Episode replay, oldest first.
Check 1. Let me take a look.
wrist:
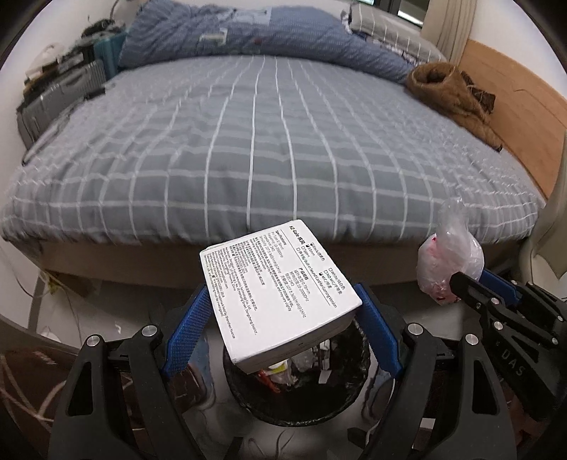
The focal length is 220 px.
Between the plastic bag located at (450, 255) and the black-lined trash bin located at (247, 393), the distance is 0.395 meters.
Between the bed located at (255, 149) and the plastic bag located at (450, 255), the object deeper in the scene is the bed.
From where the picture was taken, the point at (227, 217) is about 0.227 meters away.
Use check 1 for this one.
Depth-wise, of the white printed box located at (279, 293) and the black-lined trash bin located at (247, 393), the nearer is the white printed box.
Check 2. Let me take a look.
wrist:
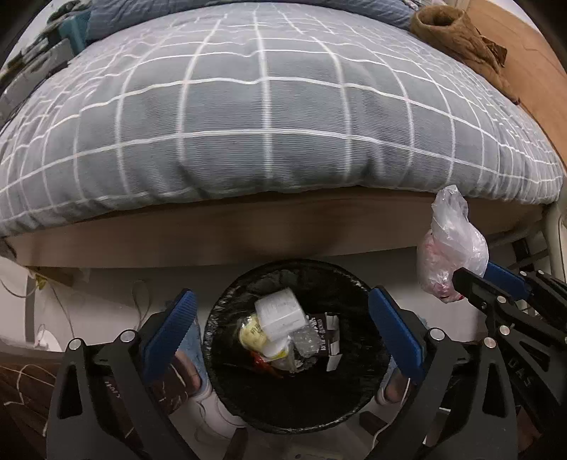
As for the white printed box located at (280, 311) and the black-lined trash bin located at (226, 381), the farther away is the white printed box.
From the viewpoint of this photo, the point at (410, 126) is 0.116 meters away.
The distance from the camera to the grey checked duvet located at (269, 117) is 0.108 meters.
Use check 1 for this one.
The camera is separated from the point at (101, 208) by 0.204 meters.
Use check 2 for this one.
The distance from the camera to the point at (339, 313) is 0.385 meters.
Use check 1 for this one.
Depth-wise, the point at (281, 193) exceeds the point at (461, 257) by 0.113 meters.
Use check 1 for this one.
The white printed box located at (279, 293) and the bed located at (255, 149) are 0.196 meters apart.
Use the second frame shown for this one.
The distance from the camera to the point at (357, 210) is 0.207 meters.
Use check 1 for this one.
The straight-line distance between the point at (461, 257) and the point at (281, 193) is 0.182 meters.
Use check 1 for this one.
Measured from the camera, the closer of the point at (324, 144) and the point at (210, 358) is the point at (324, 144).
